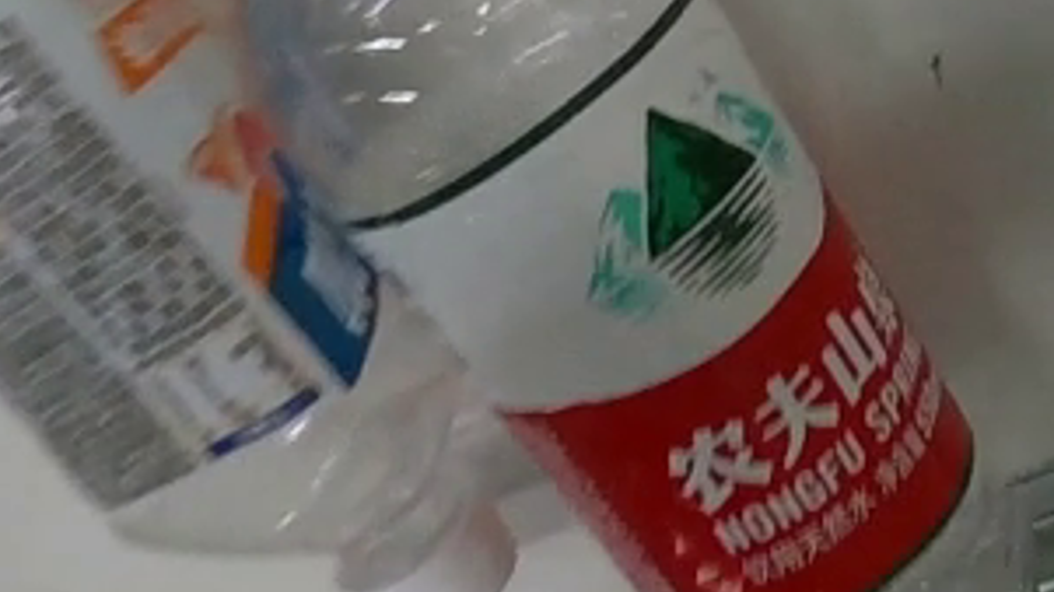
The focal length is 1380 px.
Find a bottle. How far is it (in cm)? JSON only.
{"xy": [523, 99], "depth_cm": 17.5}
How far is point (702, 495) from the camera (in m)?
0.20
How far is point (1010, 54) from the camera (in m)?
0.22
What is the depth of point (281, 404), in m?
0.20
